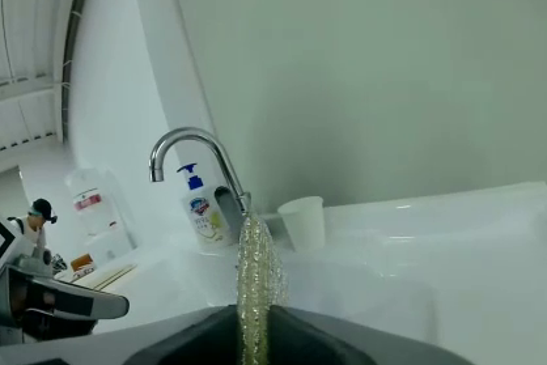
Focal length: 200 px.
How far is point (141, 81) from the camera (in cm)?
56.4
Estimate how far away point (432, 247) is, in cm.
22.0
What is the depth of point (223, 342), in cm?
8.4
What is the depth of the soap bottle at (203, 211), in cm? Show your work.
Real span ≈ 19.3 cm
Endpoints: (185, 167), (218, 246)
Span in the image = √((218 − 185)² + (246 − 167)²) = 86 px
Depth = focal length × real span ÷ span in the image = 200 × 19.3 ÷ 86 = 44.9 cm
